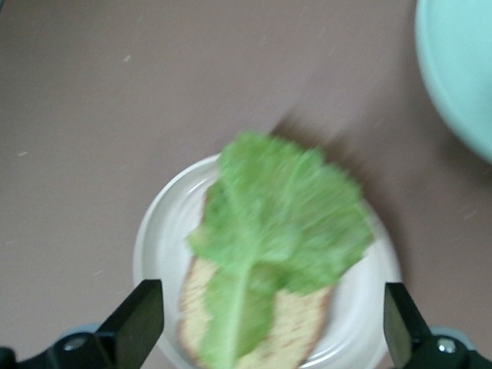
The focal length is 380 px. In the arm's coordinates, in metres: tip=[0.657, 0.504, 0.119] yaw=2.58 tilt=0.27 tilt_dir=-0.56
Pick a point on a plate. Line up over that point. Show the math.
Plate: pixel (370, 303)
Spot straight below the gripper: (319, 230)
Gap right in the picture ≈ 0.033 m
Gap up in the picture ≈ -0.061 m
Picture right, in the arm's axes = (cos(yaw), sin(yaw)) = (cos(2.58), sin(2.58)) = (-0.846, 0.533)
Picture up, in the arm's axes = (-sin(yaw), cos(yaw)) = (-0.533, -0.846)
Move = gap right × picture right + gap up × picture up = 0.033 × (-0.846, 0.533) + (-0.061) × (-0.533, -0.846) = (0.005, 0.069) m
Target = tip + move = (0.657, 0.504) + (0.005, 0.069) = (0.662, 0.573) m
Length of the move = √(0.005² + 0.069²) = 0.069 m
Lined up to begin with (within 0.02 m)? 0.069 ≥ 0.02, so no
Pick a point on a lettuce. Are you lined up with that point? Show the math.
Lettuce: pixel (282, 228)
Spot straight below the gripper: (319, 230)
Gap right in the picture ≈ -0.022 m
Gap up in the picture ≈ 0.001 m
Picture right, in the arm's axes = (cos(yaw), sin(yaw)) = (cos(2.58), sin(2.58)) = (-0.846, 0.533)
Picture up, in the arm's axes = (-sin(yaw), cos(yaw)) = (-0.533, -0.846)
Move = gap right × picture right + gap up × picture up = -0.022 × (-0.846, 0.533) + 0.001 × (-0.533, -0.846) = (0.018, -0.013) m
Target = tip + move = (0.657, 0.504) + (0.018, -0.013) = (0.675, 0.491) m
Length of the move = √(0.018² + (-0.013)²) = 0.022 m
Lined up (within 0.02 m)? 0.022 ≥ 0.02, so no
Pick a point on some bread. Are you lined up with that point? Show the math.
Bread: pixel (282, 347)
Spot straight below the gripper: (319, 230)
Gap right in the picture ≈ -0.031 m
Gap up in the picture ≈ -0.096 m
Picture right, in the arm's axes = (cos(yaw), sin(yaw)) = (cos(2.58), sin(2.58)) = (-0.846, 0.533)
Picture up, in the arm's axes = (-sin(yaw), cos(yaw)) = (-0.533, -0.846)
Move = gap right × picture right + gap up × picture up = -0.031 × (-0.846, 0.533) + (-0.096) × (-0.533, -0.846) = (0.077, 0.065) m
Target = tip + move = (0.657, 0.504) + (0.077, 0.065) = (0.734, 0.569) m
Length of the move = √(0.077² + 0.065²) = 0.101 m
Lined up (within 0.02 m)? 0.101 ≥ 0.02, so no
